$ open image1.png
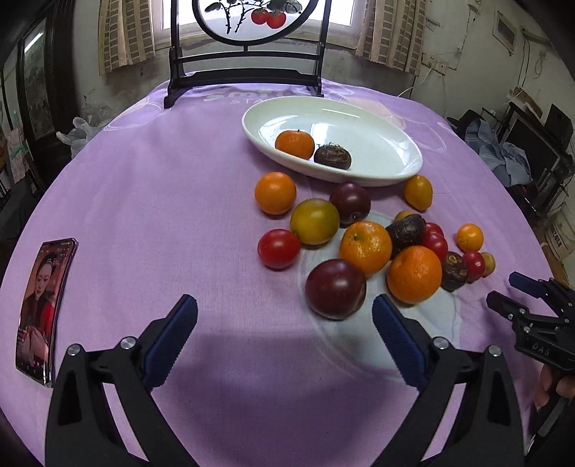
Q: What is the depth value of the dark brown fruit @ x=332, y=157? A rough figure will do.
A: approximately 23 centimeters
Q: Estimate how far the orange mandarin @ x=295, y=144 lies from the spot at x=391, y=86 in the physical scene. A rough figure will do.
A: approximately 114 centimeters
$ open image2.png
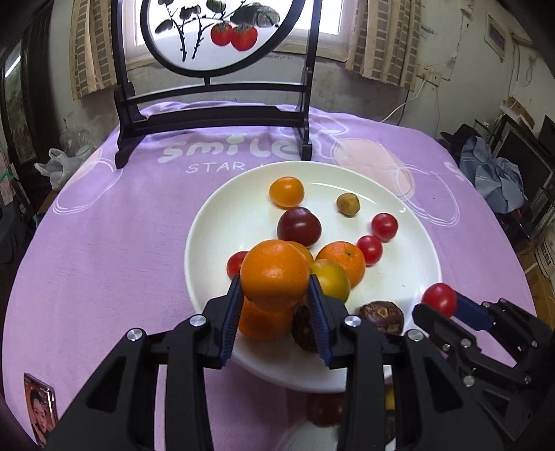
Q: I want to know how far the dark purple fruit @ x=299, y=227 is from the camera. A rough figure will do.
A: approximately 19 centimeters
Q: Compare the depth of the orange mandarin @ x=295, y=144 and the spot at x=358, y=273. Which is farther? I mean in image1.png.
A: the orange mandarin @ x=295, y=144
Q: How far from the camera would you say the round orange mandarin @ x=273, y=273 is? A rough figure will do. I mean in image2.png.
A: approximately 10 centimeters
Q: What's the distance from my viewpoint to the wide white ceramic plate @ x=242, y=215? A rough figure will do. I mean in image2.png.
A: approximately 23 centimeters
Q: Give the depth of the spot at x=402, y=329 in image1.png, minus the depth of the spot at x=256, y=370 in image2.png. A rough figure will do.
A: -4 centimeters
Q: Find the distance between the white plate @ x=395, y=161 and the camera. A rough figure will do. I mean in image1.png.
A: approximately 28 centimeters
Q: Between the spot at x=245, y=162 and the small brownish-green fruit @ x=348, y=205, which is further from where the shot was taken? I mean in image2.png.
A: the spot at x=245, y=162
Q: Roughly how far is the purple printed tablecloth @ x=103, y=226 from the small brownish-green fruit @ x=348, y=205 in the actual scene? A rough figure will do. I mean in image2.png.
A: approximately 31 centimeters
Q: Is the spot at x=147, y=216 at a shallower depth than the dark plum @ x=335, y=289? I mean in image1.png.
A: no
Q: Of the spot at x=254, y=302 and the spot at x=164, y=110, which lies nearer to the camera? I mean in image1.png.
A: the spot at x=254, y=302
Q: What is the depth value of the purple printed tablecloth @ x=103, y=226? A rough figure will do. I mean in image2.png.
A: approximately 21 centimeters
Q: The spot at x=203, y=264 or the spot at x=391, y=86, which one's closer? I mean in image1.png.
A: the spot at x=203, y=264
